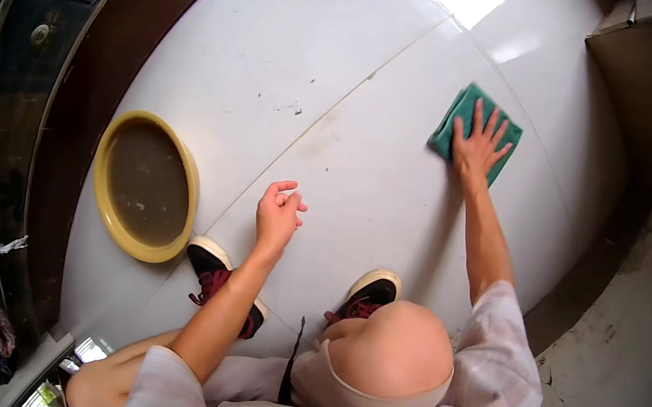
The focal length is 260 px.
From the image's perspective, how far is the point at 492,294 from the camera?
307mm

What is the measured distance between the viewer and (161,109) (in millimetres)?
527

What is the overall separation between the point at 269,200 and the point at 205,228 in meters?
0.271

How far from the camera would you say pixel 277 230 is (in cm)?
39.2

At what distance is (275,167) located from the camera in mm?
539

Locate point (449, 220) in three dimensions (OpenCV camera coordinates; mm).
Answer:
(275, 36, 535)

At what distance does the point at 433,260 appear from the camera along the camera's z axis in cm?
55.9

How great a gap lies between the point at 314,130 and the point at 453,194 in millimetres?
326

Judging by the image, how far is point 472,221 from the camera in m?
0.417

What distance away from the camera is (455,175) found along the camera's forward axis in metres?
0.508

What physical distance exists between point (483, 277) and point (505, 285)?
0.135ft

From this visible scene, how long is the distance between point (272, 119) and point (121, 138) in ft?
1.229

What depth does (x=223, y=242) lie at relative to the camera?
586mm

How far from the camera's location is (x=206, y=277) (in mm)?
549

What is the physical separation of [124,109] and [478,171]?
87.6cm

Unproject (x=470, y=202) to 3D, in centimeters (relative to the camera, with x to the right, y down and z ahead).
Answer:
(26.9, -0.2, 43.4)

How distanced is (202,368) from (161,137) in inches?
17.42

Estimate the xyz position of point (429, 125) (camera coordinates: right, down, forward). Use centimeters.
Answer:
(21.0, -15.8, 48.3)
